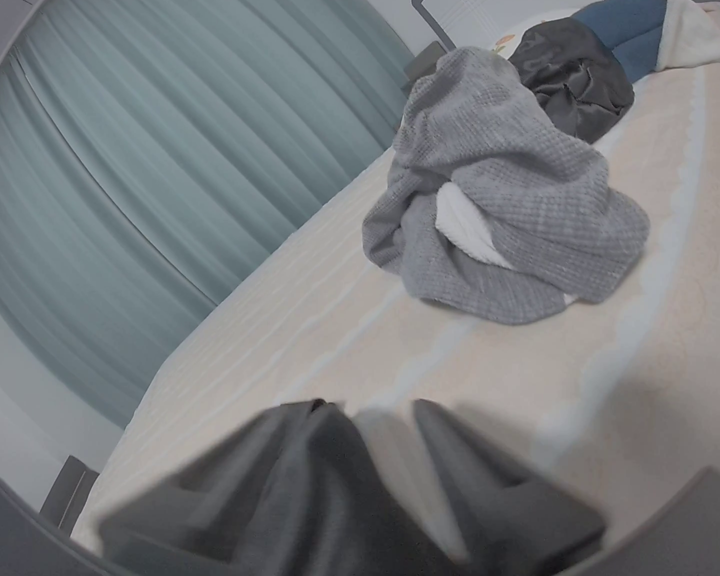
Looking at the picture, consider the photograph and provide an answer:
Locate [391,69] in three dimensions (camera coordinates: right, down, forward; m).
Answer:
(0.187, -1.154, 1.103)

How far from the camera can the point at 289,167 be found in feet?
3.64

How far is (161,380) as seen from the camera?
2.372 ft

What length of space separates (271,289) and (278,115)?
960mm

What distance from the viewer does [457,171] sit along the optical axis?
0.451 feet

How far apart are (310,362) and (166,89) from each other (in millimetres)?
1455

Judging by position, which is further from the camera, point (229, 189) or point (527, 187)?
point (229, 189)

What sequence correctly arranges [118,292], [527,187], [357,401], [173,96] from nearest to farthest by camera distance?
1. [527,187]
2. [357,401]
3. [173,96]
4. [118,292]

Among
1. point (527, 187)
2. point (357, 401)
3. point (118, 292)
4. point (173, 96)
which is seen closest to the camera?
point (527, 187)

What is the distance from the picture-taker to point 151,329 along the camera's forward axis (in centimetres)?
122.7

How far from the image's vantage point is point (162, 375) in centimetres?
78.6

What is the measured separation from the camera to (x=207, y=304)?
1247mm

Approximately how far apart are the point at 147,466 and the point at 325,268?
42.5 cm

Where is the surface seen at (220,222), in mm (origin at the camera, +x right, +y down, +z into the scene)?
(-675, -314, 1120)

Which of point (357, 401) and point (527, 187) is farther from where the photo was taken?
point (357, 401)

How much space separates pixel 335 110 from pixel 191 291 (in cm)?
117.5

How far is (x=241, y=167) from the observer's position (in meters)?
1.05

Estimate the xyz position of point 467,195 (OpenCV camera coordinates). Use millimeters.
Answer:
(63, -52, 138)

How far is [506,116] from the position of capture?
0.10 m

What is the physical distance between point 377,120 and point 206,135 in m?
0.85

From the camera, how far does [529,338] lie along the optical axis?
0.10 metres

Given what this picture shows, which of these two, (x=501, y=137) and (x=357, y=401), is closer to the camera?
(x=501, y=137)

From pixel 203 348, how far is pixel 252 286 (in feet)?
0.76
